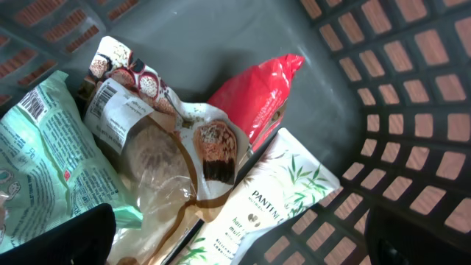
Input: If this photo were flipped left to right, would the white Pantene tube @ (288, 181) appear to the left or right of the pale green packet @ (41, 165)?
Output: left
Input: Is 'go left' good advice for getting the gripper to the pale green packet @ (41, 165), judging by the camera view?
Output: yes
